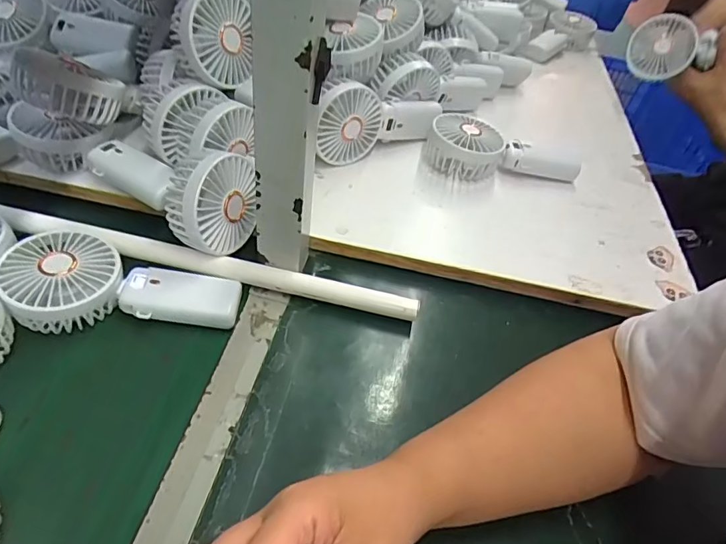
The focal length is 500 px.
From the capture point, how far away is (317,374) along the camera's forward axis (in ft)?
1.280

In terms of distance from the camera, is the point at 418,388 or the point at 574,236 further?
the point at 574,236

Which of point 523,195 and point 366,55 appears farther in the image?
point 523,195

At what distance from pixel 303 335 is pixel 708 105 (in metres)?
0.687

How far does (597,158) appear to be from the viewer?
623 mm

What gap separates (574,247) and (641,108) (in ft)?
3.970

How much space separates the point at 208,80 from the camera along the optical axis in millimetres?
467

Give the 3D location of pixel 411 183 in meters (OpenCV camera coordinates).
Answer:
(0.054, -0.098, 0.554)

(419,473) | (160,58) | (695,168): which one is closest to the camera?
(419,473)

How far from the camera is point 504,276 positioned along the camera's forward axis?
0.470m

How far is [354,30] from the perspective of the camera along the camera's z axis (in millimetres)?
533

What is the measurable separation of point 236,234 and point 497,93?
48.1 centimetres

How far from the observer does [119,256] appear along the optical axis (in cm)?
41.7

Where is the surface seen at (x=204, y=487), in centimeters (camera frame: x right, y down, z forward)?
(-10.5, 14.3, 32.7)

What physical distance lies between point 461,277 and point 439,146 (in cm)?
16.7

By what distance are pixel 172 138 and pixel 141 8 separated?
0.222 m

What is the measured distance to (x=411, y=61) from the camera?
1.878 ft

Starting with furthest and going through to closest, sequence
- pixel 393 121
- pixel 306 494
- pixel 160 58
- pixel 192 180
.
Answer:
pixel 393 121, pixel 160 58, pixel 192 180, pixel 306 494

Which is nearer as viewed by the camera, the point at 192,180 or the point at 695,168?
the point at 192,180

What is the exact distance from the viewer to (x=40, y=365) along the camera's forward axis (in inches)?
14.85

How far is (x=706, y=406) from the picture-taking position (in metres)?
0.277

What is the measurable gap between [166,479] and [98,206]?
0.291 meters

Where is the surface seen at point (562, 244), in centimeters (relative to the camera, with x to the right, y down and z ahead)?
(21.0, -2.9, 52.2)
